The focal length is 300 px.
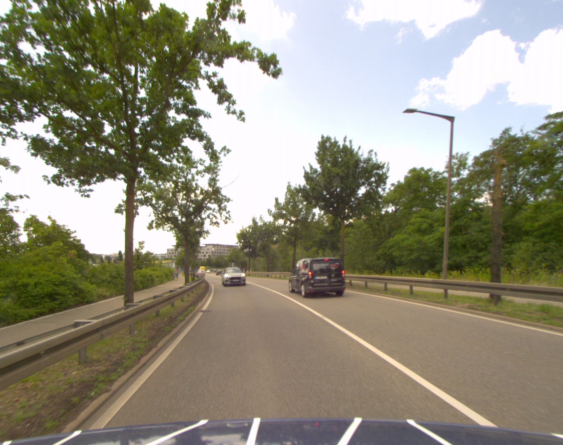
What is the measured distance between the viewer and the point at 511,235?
23.9 m

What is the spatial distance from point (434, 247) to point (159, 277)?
23208mm

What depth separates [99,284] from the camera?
540 inches

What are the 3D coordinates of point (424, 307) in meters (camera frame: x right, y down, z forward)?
(4.65, 2.83, 9.88)

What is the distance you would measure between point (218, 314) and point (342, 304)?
4.90 meters

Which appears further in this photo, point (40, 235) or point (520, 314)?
point (40, 235)

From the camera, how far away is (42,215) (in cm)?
1413

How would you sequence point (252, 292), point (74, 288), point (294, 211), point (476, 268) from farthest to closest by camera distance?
point (294, 211) > point (476, 268) > point (252, 292) > point (74, 288)

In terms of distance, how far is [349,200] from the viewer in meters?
20.4

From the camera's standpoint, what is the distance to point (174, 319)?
8185 millimetres

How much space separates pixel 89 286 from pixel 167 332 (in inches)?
364

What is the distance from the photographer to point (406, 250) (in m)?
28.0

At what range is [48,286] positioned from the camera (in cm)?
890

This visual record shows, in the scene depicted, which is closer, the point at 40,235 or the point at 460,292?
the point at 460,292

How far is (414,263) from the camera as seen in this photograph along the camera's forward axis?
2631 centimetres

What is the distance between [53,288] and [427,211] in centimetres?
3073

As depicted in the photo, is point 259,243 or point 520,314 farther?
point 259,243

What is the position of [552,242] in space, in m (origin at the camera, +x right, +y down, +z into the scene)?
(17.13, 1.42, 20.59)

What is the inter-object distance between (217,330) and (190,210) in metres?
12.8

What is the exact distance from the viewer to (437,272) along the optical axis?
25321 mm

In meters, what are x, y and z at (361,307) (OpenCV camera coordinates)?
(2.89, 3.08, 10.80)

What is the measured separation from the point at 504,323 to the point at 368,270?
26.9 metres

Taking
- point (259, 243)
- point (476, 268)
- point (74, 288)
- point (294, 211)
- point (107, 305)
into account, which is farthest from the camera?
point (259, 243)
